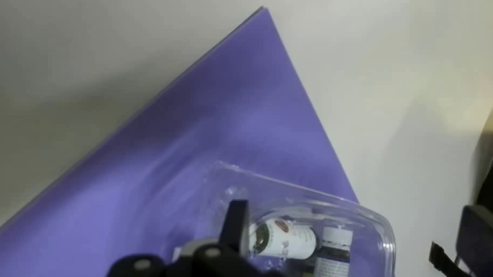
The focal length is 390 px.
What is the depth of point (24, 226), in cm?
17.4
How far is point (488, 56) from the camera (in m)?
0.705
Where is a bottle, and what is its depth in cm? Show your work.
Location: (281, 239)
Edges: (282, 256), (286, 220)
Size in the image = sqrt((286 - 282)^2 + (256 - 220)^2) = 36 px
True size: about 2.4 cm
Distance = focal length * true size / size in the image = 390 * 2.4 / 36 = 26.0 cm
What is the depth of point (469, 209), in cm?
15.6
